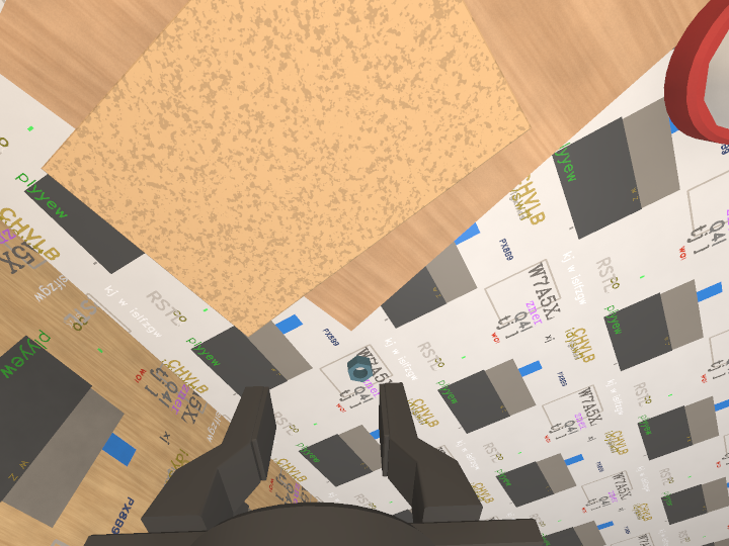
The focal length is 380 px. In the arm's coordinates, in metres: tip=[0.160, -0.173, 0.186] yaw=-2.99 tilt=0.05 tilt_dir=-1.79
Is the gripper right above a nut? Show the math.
Nut: at (359, 364)
Where the gripper would land: (334, 237)
Error right in the picture ≈ 0.017 m
Error up in the picture ≈ -0.110 m
Picture right, in the arm's axes = (cos(yaw), sin(yaw)) = (cos(-2.99), sin(-2.99)) = (-0.989, -0.151)
Picture up, in the arm's axes = (-sin(yaw), cos(yaw)) = (0.151, -0.989)
Move = error right × picture right + error up × picture up = 0.017 × (-0.989, -0.151) + (-0.110) × (0.151, -0.989) = (-0.033, 0.106) m
Target = tip + move = (0.160, -0.173) + (-0.033, 0.106) = (0.127, -0.067) m
Distance to move = √((-0.033)² + 0.106²) = 0.111 m
Lined up (within 0.02 m)? 0.111 ≥ 0.02, so no
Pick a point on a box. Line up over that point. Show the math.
Box: at (287, 140)
Where the gripper would land: (334, 237)
Error right in the picture ≈ -0.017 m
Error up in the picture ≈ 0.076 m
Picture right, in the arm's axes = (cos(yaw), sin(yaw)) = (cos(-2.99), sin(-2.99)) = (-0.989, -0.151)
Picture up, in the arm's axes = (-sin(yaw), cos(yaw)) = (0.151, -0.989)
Move = error right × picture right + error up × picture up = -0.017 × (-0.989, -0.151) + 0.076 × (0.151, -0.989) = (0.028, -0.073) m
Target = tip + move = (0.160, -0.173) + (0.028, -0.073) = (0.188, -0.246) m
Distance to move = √(0.028² + (-0.073)²) = 0.078 m
Already lined up (within 0.02 m)? 0.078 ≥ 0.02, so no
